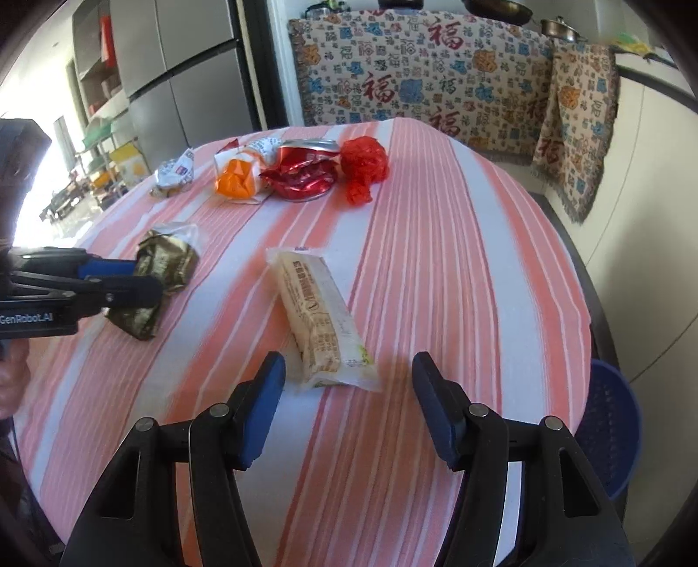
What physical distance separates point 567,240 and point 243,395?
43.08 inches

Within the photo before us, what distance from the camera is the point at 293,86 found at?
78.8cm

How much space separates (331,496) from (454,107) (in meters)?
1.054

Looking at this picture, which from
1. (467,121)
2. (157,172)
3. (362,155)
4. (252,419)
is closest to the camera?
(252,419)

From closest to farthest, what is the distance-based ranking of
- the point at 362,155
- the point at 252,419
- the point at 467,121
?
the point at 252,419 < the point at 362,155 < the point at 467,121

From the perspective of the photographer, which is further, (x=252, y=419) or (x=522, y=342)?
(x=522, y=342)

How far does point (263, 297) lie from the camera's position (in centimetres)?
15.8

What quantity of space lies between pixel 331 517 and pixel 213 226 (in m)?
0.240

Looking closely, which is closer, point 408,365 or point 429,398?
point 429,398

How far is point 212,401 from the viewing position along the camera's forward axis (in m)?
0.113

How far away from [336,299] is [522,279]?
11.5 cm

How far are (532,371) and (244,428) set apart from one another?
0.125 m

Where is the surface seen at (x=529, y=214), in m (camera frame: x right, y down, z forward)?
(0.156, -0.063, 0.185)

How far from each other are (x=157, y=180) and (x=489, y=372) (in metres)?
0.391

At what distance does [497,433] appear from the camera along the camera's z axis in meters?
0.061

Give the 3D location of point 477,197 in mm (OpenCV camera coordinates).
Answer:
(113, -78, 205)

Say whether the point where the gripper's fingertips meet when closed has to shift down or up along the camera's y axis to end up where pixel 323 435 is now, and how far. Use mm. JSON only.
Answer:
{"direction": "down", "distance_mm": 26}

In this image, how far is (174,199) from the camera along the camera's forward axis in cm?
28.9

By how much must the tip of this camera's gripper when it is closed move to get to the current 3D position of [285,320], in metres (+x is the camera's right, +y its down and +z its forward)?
(-0.035, -0.018, 0.016)

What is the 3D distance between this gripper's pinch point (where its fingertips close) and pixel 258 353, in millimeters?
47

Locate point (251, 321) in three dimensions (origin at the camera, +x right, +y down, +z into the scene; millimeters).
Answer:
(-55, 19, 147)

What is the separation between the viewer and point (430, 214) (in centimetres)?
19.5

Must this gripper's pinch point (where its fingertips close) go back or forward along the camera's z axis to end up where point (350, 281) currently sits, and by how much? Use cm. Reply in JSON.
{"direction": "forward", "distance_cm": 3.1}

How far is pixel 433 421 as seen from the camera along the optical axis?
0.083m

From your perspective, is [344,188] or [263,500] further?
[344,188]

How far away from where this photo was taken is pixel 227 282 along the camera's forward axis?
0.171m

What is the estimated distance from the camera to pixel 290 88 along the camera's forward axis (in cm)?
78.3
